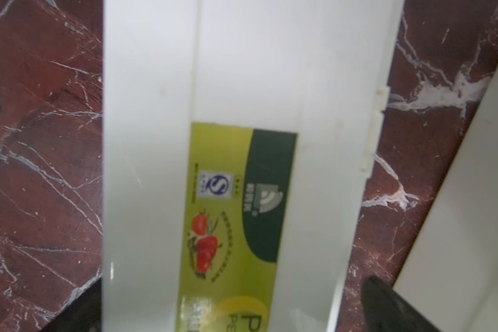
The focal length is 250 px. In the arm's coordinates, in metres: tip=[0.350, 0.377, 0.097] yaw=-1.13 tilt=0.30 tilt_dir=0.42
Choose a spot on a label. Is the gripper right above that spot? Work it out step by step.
Label: at (240, 162)
Going straight down, the gripper lands at: (239, 289)
Gap right in the picture ≈ 0.000 m
Gap up in the picture ≈ 0.051 m
Picture right, in the arm's axes = (cos(yaw), sin(yaw)) = (cos(-1.13), sin(-1.13)) = (0.427, -0.904)
Picture up, in the arm's axes = (-sin(yaw), cos(yaw)) = (0.904, 0.427)
Move = gap right * picture right + gap up * picture up = 0.000 * (0.427, -0.904) + 0.051 * (0.904, 0.427) = (0.046, 0.022) m
Target = tip + move = (0.350, 0.377) + (0.046, 0.022) = (0.396, 0.399) m
Length of the move = sqrt(0.046^2 + 0.022^2) = 0.051 m
Lined up (within 0.02 m)? 0.051 >= 0.02, so no
